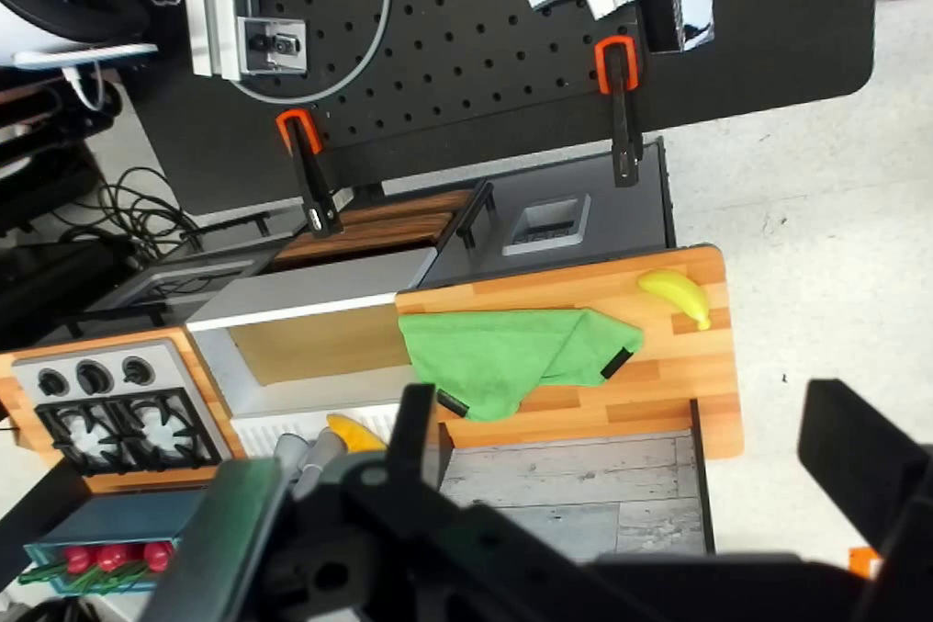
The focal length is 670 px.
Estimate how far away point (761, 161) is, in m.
1.238
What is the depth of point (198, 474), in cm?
108.7
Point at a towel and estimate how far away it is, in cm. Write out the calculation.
Position in the image: (500, 353)
Edge pixels: (413, 369), (624, 362)
Size in the image = √((624 - 413)² + (369 - 362)²) = 211 px
True size ≈ 26.4 cm
Depth = focal length × true size / size in the image = 670 × 26.4 / 211 = 83.8 cm
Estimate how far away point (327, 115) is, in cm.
57.7
